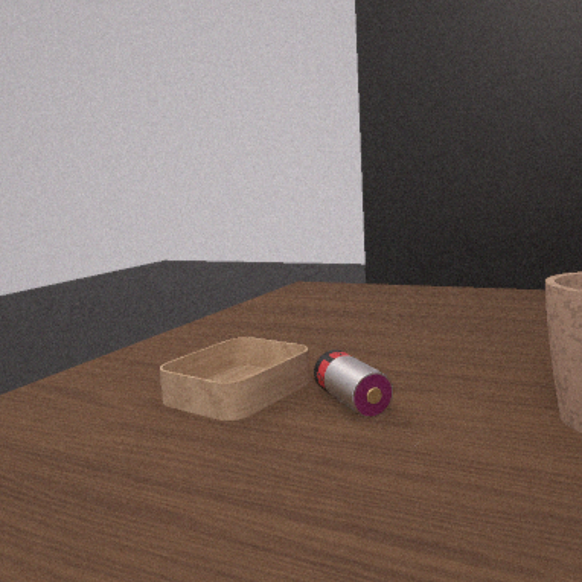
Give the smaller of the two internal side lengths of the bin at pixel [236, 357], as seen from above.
about 0.064 m
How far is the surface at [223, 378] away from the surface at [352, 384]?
about 0.113 m
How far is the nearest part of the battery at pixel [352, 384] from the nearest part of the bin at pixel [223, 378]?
about 0.014 m
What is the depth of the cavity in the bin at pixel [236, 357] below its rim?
about 0.020 m
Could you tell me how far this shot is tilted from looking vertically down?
about 79°
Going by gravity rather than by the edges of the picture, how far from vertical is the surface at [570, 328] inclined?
about 4°
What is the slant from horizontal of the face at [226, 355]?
about 90°
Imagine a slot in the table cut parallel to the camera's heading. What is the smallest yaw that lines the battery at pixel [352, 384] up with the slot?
about 22°
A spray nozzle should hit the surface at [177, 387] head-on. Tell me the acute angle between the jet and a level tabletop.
about 0°
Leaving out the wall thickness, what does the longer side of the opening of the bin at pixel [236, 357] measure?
about 0.077 m
